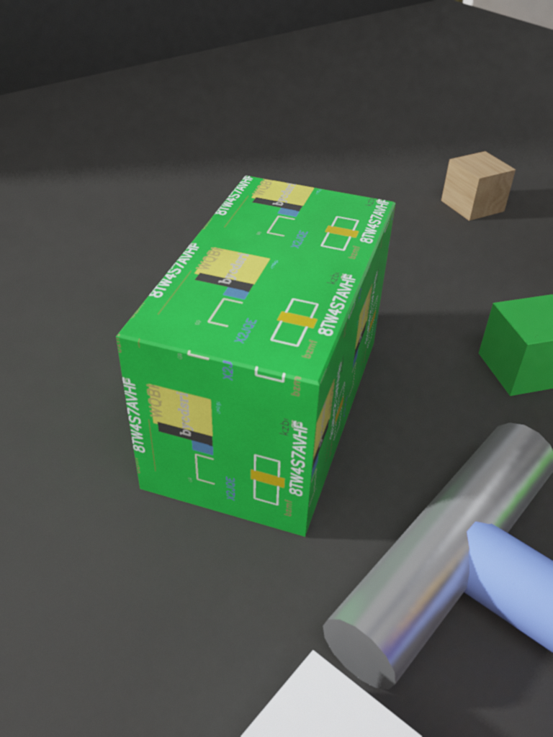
Query: Roughly how much farther back than the box @ (256,350) is point (374,551) in cm?
Result: 3.7 cm
Query: The block @ (520,344) — depth in cm?
Result: 30.4 cm
Query: Find the depth of the hammer @ (453,563). I need it in cm.
Result: 22.4 cm
Query: Work out how far point (507,583) is from the camera's viewpoint. I need it in cm.
Result: 22.2 cm
Query: does point (453,237) sit further than 30 cm away from the lens
Result: Yes
